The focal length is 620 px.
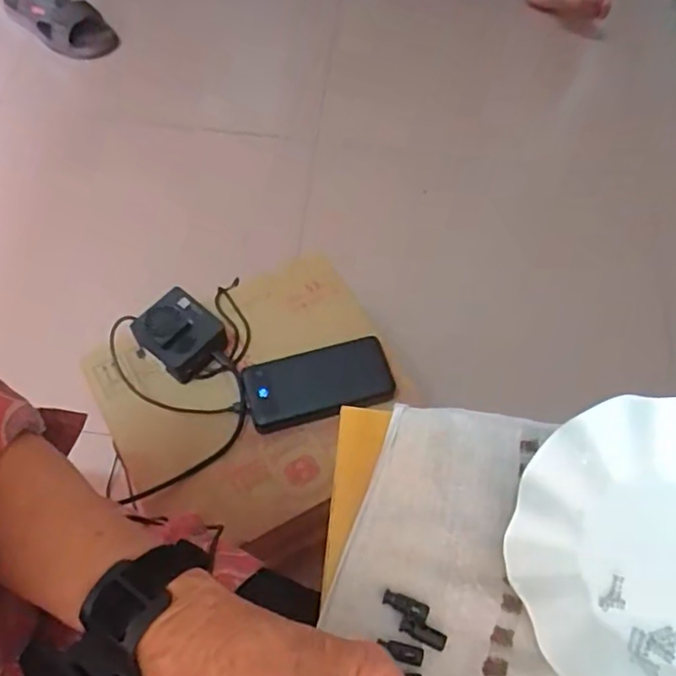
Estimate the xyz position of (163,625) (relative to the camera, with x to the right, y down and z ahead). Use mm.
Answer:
(-77, 127, 262)

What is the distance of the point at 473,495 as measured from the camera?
35.5 centimetres

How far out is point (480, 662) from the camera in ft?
1.02

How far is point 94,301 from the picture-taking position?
5.841 ft

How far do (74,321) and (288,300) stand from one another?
4.222 ft

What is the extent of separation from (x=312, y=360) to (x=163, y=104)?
3.093 feet

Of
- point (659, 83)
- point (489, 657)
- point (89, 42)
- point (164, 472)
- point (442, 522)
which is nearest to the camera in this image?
point (489, 657)

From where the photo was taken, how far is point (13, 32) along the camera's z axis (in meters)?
1.42

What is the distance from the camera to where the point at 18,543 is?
0.970ft

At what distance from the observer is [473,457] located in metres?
0.36

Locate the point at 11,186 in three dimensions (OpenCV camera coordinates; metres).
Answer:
(-0.850, -0.389, 1.613)

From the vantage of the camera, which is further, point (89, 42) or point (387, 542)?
point (89, 42)

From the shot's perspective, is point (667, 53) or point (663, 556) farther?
point (667, 53)

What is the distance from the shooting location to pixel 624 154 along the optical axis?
134.4 cm

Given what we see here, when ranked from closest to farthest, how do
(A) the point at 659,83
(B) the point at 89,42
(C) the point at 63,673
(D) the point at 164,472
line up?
(C) the point at 63,673 < (D) the point at 164,472 < (B) the point at 89,42 < (A) the point at 659,83

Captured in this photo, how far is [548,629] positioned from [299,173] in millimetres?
1219

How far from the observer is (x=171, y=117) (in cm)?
138.7

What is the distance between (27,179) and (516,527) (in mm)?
1632

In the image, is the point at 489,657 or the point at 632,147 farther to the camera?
the point at 632,147

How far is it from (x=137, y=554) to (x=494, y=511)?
7.74 inches

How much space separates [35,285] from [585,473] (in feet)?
5.75

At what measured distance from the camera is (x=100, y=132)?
1.46 meters

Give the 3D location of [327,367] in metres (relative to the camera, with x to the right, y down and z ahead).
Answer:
(-0.013, 0.033, 0.668)
